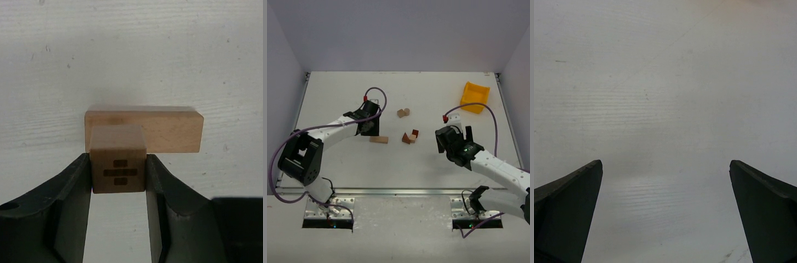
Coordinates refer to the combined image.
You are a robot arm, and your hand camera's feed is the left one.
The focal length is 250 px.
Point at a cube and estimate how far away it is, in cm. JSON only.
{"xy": [118, 144], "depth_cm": 13.1}
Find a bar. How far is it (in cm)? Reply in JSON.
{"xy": [172, 128], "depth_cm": 19.0}
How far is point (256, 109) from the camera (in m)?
0.206
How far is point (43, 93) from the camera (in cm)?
18.7
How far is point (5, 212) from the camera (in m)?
0.068
